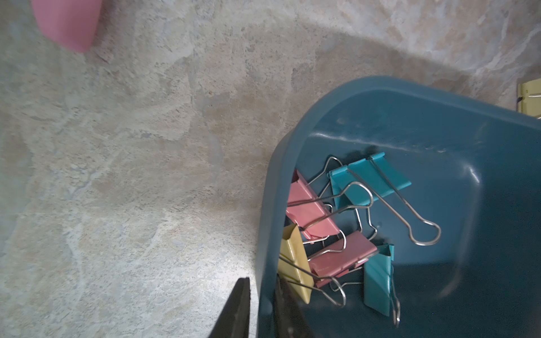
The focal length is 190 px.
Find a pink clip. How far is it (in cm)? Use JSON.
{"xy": [303, 214], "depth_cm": 13.8}
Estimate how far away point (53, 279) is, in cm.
11.7
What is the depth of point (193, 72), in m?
0.12
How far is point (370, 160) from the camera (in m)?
0.15
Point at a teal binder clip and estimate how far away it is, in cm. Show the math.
Pixel: (380, 293)
Endpoints: (364, 288), (394, 285)
Apparent size = √((394 - 364)² + (288 - 285)²) = 30 px
Real size ≈ 2.6 cm
Distance = focal length × real size / apparent size = 190 × 2.6 / 30 = 16.5 cm
